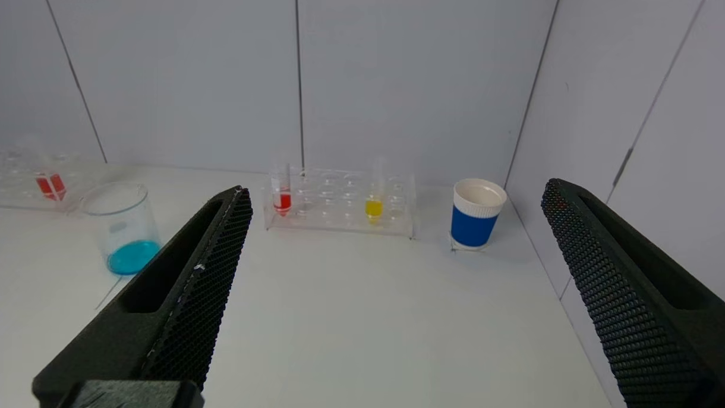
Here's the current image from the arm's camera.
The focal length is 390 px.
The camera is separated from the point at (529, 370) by 0.422 m.
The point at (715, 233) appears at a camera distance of 0.295 m.
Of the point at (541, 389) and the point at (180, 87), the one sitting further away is the point at (180, 87).
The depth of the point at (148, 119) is 0.722 m.
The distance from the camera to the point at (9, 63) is 0.673 m.
